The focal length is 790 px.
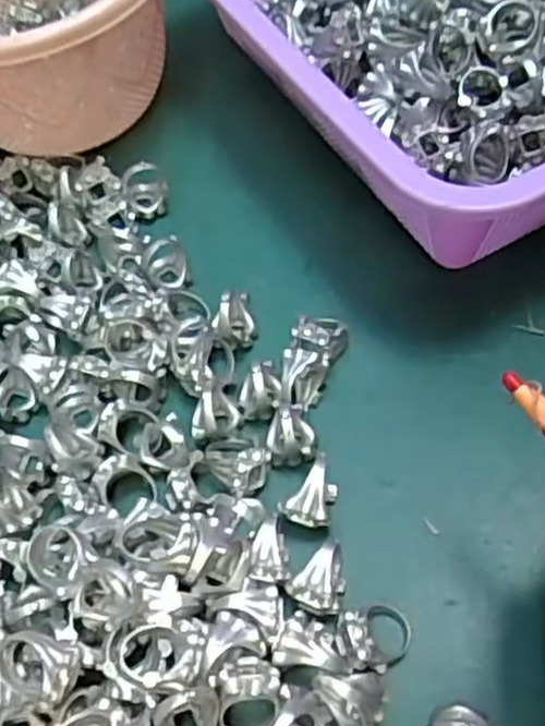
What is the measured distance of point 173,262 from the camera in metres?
0.368

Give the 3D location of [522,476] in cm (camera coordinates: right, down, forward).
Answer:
(9.8, 4.5, 30.2)

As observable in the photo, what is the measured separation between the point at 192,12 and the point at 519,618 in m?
0.362

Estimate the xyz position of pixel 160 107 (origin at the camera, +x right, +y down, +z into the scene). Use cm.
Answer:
(-6.1, -13.9, 44.0)

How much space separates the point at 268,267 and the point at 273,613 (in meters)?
0.167

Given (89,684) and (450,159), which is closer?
(89,684)

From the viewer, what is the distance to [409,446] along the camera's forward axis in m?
0.315

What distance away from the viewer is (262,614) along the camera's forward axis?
0.870 ft

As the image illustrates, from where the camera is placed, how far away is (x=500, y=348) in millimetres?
334

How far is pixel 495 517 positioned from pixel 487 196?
11.9 centimetres

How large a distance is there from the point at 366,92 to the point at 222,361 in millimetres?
142

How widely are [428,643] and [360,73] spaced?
0.853 ft

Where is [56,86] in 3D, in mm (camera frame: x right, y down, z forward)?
(-96, -122, 360)

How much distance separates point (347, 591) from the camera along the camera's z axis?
28.2 centimetres

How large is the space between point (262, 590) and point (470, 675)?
7.7 centimetres

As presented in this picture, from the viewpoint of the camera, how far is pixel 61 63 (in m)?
0.348

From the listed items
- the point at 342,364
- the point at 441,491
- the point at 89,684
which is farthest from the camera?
the point at 342,364

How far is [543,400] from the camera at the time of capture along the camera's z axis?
22.3cm

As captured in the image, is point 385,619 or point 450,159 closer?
point 385,619

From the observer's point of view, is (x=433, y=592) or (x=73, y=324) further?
(x=73, y=324)

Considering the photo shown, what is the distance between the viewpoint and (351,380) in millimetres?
329

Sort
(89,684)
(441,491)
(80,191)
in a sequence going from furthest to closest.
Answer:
(80,191) → (441,491) → (89,684)

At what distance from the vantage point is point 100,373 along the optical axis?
329 mm
